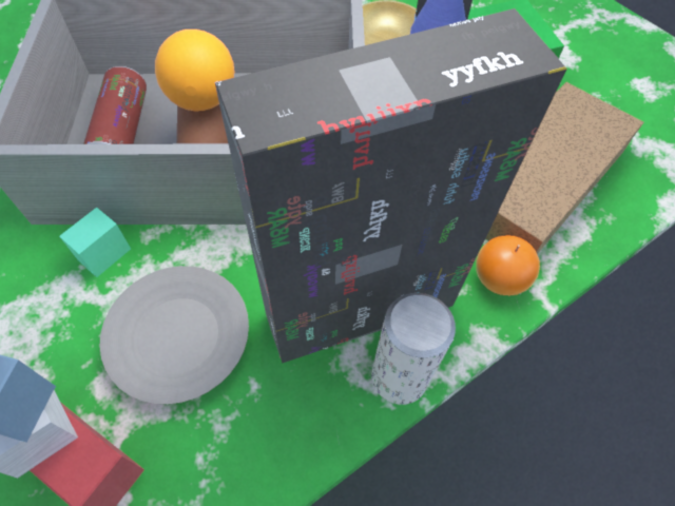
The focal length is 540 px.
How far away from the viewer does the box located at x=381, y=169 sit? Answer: 12 inches
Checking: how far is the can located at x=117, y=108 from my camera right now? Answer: 25 inches
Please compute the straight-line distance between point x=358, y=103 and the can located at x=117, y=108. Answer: 18 inches
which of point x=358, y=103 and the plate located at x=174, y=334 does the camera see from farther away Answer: the plate located at x=174, y=334
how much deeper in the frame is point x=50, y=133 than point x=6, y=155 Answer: 5 inches
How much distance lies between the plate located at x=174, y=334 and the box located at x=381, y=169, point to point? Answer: 12 inches
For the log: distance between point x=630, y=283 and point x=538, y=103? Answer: 50 inches
